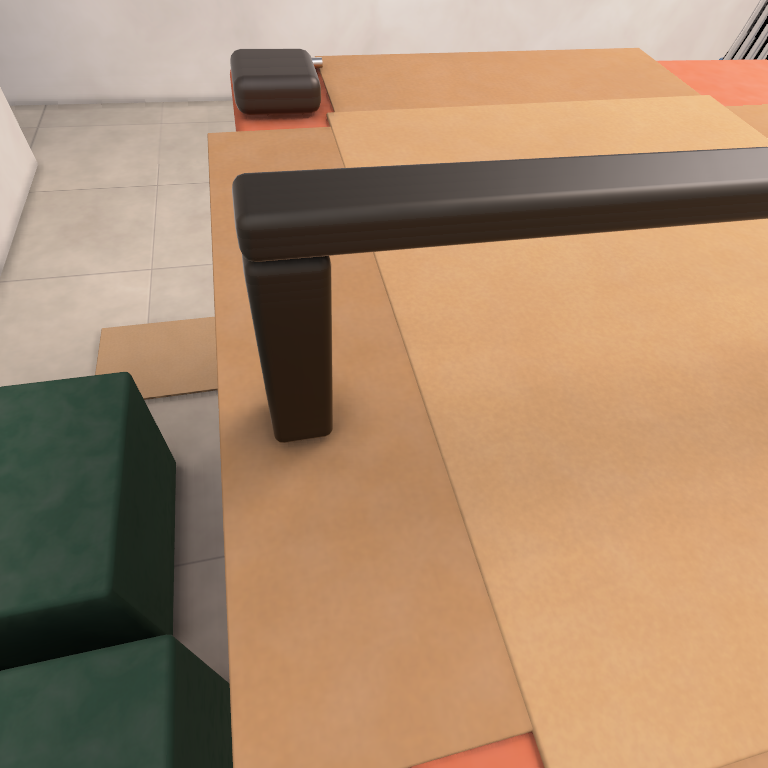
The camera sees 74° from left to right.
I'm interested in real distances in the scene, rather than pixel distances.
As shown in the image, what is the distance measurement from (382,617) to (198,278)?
1520 mm

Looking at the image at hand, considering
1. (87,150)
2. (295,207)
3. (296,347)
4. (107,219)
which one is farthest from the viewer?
(87,150)

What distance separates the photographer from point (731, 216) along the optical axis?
12.89 inches

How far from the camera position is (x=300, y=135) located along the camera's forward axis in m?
0.740

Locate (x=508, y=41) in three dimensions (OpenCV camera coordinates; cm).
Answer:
(61.7, -169.6, 249.4)

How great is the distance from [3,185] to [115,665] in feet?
5.781

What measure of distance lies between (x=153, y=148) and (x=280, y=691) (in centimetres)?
232.5

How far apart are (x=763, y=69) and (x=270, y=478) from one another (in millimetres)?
1330

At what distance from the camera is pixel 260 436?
1.404ft

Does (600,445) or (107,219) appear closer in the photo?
(600,445)

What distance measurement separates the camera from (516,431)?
44.4cm

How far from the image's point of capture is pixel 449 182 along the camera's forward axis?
0.941 feet

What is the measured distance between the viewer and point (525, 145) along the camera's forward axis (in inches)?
29.86

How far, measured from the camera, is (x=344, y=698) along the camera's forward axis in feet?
1.038

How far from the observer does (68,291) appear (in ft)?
5.140

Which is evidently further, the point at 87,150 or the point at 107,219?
the point at 87,150

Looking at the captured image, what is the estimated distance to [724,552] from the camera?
38.8 cm

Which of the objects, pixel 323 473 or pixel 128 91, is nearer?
pixel 323 473

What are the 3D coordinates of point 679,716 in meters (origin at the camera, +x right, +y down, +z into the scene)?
(0.188, 0.211, 0.320)

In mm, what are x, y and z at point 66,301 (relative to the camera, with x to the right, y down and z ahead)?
(-971, -252, 1540)

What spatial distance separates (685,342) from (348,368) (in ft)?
1.153

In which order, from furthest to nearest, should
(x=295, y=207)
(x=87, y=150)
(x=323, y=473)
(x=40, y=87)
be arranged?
1. (x=40, y=87)
2. (x=87, y=150)
3. (x=323, y=473)
4. (x=295, y=207)

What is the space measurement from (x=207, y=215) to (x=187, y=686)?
5.344 feet
